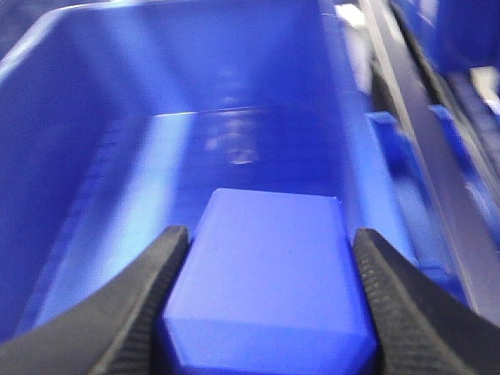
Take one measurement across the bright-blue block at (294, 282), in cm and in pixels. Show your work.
Physical size: about 4.1 cm
Endpoints: (177, 282), (358, 282)
Size in the image = 358 - 177 = 181 px
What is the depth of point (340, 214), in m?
0.121
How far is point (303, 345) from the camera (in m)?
0.080
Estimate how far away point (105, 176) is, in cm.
56.0
